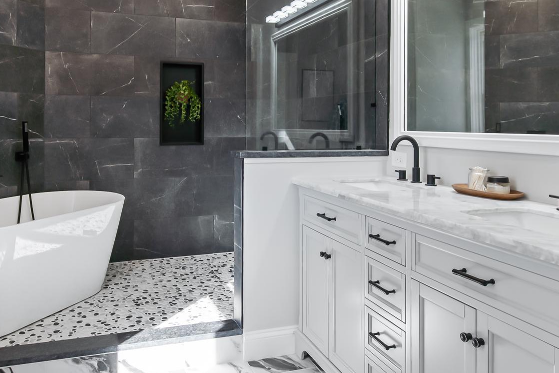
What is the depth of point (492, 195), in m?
1.929
